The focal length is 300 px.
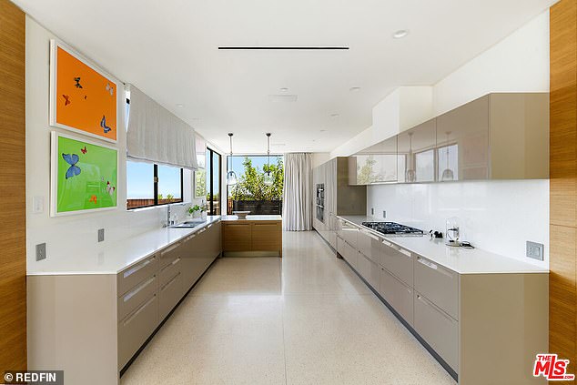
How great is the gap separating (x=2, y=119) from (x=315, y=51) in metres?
2.34

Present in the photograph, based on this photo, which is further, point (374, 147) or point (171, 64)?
point (374, 147)

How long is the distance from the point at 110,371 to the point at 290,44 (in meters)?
2.83

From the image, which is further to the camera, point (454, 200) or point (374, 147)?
point (374, 147)

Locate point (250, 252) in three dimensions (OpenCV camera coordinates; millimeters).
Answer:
(-788, 1254, 6215)

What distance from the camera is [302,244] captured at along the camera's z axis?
7.59 m

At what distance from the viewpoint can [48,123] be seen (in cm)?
229

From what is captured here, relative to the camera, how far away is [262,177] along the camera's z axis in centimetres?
1011

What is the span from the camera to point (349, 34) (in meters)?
2.37

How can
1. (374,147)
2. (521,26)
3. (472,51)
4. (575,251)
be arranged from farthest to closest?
(374,147) > (472,51) > (521,26) > (575,251)

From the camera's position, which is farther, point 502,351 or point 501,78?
point 501,78

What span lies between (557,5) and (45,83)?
3674mm

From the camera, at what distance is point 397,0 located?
1.96 meters

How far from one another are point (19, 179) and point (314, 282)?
361cm

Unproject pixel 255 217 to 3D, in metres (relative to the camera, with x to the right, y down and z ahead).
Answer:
(-0.72, 0.53, 6.47)

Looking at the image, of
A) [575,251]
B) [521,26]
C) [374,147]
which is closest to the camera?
[575,251]

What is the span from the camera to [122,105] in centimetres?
339

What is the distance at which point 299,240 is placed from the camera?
8.11 m

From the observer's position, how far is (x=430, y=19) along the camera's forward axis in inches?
85.4

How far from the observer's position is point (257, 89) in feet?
12.0

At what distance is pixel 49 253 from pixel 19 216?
408 millimetres

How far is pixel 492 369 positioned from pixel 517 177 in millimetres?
1322

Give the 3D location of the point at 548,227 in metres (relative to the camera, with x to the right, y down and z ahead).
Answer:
(1.79, 0.24, 2.05)
